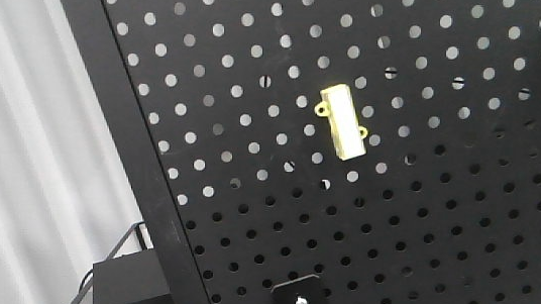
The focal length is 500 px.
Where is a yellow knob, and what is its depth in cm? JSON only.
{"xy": [343, 120], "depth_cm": 25.2}
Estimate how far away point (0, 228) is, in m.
1.00
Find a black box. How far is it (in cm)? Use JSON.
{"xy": [127, 287], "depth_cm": 35.0}
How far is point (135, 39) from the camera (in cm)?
26.0
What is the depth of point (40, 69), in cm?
97.5
